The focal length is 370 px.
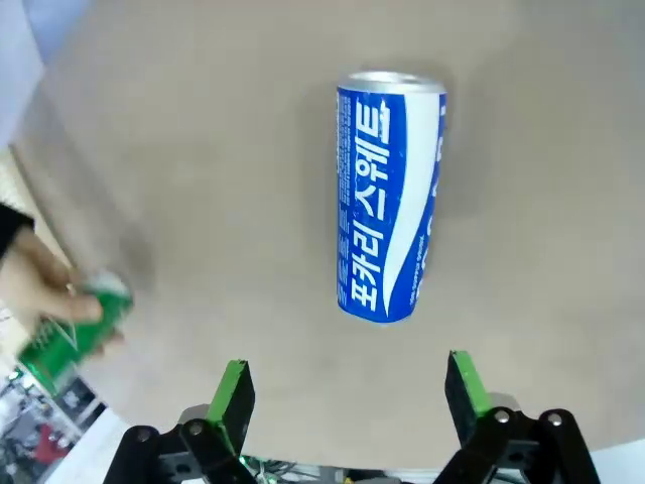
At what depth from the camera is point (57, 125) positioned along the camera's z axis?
11.59 inches

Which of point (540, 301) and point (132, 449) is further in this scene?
point (540, 301)

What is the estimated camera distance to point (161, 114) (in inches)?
9.66

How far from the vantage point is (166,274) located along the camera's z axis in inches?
13.42

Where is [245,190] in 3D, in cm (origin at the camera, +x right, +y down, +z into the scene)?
(-5.5, -4.3, 25.5)

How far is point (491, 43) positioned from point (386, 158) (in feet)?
0.292

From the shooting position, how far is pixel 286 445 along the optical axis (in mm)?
451

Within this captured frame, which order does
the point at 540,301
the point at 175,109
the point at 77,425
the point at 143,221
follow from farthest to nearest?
the point at 77,425, the point at 143,221, the point at 175,109, the point at 540,301

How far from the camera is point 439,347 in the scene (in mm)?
268

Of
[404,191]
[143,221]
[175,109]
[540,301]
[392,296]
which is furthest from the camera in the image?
[143,221]

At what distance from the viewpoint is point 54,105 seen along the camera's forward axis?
11.12 inches

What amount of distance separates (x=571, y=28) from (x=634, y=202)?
0.108 meters

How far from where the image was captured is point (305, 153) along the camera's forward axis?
225 mm

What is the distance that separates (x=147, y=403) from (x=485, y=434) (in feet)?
2.146

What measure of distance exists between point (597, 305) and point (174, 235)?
1.134 feet

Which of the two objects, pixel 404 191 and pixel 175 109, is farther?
pixel 175 109

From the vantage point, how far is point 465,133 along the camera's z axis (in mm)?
183

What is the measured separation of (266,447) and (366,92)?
50.0cm

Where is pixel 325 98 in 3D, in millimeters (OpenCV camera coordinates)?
(2, -89, 201)

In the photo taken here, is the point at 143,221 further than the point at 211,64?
Yes

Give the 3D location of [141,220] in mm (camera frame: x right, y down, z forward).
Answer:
(-170, -28, 313)

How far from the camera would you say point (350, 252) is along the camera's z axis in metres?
0.193
